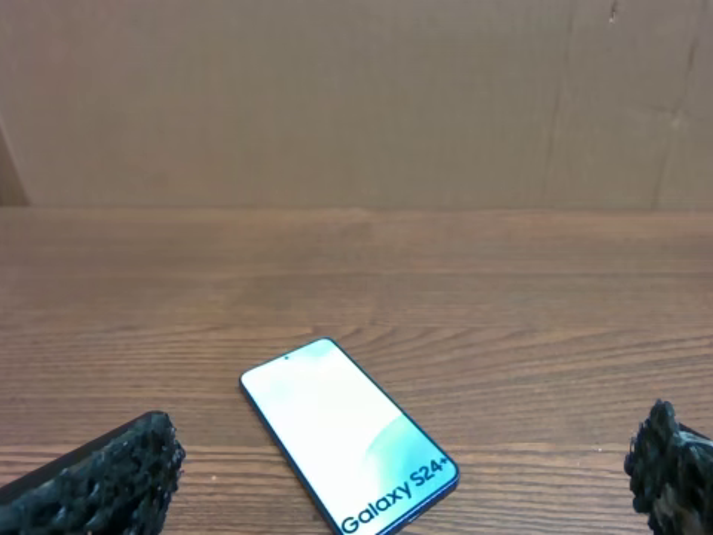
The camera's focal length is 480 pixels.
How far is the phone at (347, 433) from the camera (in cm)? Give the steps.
Real size ≈ 7.3 cm
Edge pixels: (294, 470), (394, 401)
Apparent size = √((394 − 294)² + (470 − 401)²) = 121 px
Distance from the camera = focal length × real size ÷ apparent size = 480 × 7.3 ÷ 121 = 29.0 cm
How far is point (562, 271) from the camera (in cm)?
48.2
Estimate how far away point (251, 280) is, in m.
0.465
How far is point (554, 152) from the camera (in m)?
0.589
